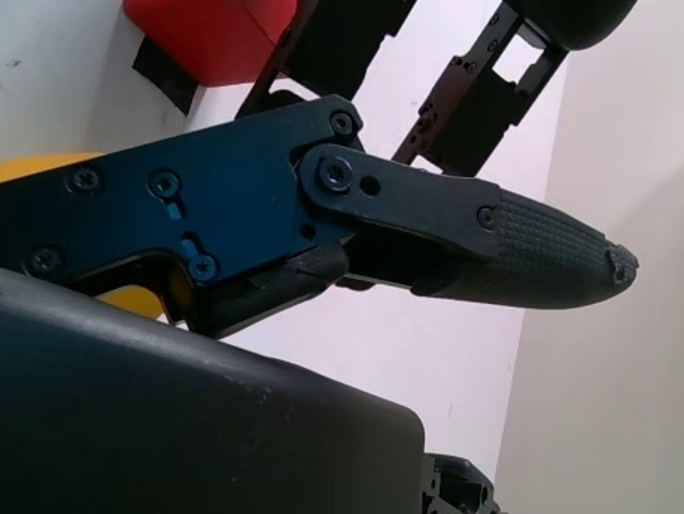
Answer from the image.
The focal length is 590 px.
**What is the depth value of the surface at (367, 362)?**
15.1 in

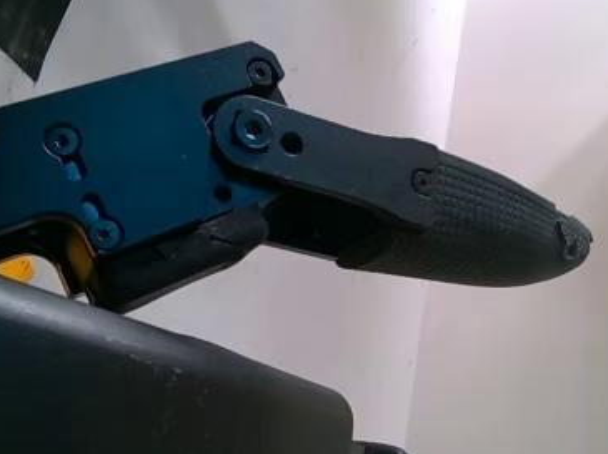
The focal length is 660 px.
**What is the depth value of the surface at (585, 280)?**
32.4 in

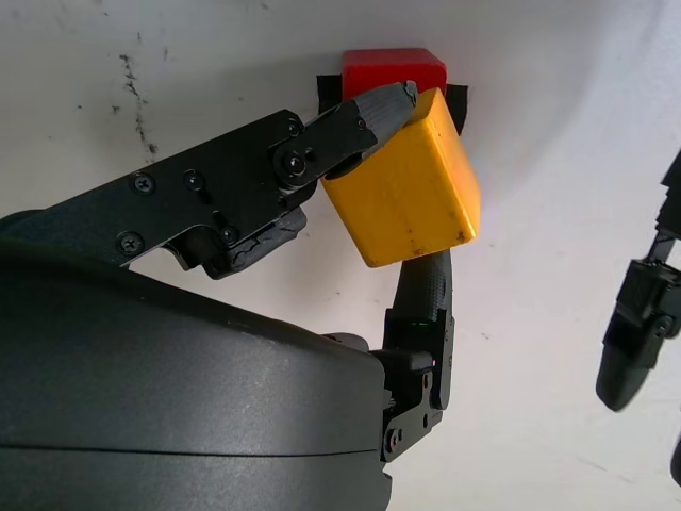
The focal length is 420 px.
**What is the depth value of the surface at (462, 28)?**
8.6 in

